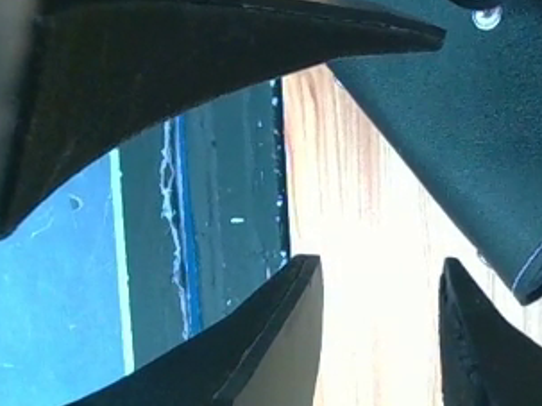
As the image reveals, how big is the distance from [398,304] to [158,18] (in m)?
0.17

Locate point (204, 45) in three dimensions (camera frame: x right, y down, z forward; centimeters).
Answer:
(-0.8, -2.1, 10.3)

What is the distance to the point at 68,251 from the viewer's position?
438 mm

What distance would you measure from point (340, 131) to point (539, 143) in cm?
9.5

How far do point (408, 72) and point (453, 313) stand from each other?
109 millimetres

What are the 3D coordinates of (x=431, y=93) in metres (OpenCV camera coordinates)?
(0.042, -0.029, 0.197)

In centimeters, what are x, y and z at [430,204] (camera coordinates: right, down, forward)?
(4.9, 0.1, 23.0)

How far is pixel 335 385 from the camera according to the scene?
0.28 meters

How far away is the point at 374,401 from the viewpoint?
10.22 inches

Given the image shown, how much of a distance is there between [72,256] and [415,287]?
24.7 cm

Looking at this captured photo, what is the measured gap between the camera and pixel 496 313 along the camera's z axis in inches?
4.19

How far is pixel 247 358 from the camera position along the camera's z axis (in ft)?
0.31

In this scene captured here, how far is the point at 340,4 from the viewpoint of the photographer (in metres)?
0.13

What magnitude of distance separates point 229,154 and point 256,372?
0.744ft

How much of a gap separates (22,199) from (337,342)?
0.681ft

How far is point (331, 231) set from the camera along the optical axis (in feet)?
0.88

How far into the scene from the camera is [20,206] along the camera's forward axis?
7.7cm

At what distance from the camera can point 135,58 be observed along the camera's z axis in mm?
91
